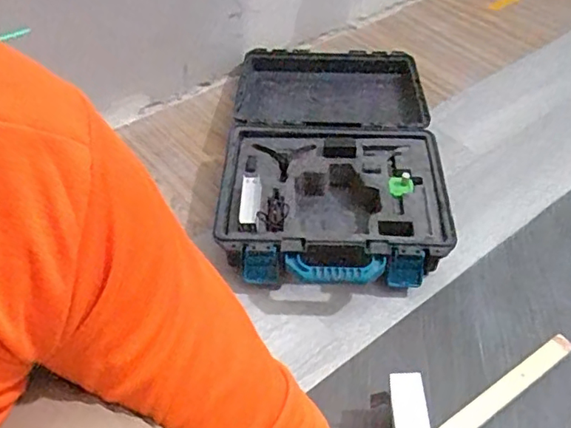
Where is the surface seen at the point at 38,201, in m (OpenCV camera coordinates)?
(-0.094, -0.005, 0.216)

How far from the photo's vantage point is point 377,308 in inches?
29.90

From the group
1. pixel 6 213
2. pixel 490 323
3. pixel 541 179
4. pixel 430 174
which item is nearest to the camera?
pixel 6 213

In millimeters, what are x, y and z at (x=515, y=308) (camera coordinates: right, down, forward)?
(320, 131, 743)

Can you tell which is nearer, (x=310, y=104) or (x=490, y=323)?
(x=490, y=323)

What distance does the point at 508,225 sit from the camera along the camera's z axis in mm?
850

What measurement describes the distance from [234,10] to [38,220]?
93.4 centimetres

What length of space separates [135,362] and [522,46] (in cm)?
121.3

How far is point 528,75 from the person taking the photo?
1061 millimetres

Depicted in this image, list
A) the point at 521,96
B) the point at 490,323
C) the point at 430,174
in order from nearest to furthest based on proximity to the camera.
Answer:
1. the point at 490,323
2. the point at 430,174
3. the point at 521,96

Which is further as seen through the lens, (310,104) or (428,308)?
(310,104)

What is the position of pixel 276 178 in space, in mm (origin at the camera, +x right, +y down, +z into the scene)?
(-14, -55, 866)

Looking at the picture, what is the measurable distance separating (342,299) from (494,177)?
34.9 centimetres

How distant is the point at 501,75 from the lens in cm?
108.5

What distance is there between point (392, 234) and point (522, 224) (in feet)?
0.820

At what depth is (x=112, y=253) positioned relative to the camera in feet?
0.787

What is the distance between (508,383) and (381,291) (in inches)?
8.04

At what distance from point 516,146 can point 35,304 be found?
0.927 metres

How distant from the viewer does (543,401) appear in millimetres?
652

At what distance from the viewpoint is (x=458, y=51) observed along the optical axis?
1222mm

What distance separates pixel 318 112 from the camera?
1071 millimetres

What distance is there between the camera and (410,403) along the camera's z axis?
23.78 inches

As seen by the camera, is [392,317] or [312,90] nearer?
[392,317]
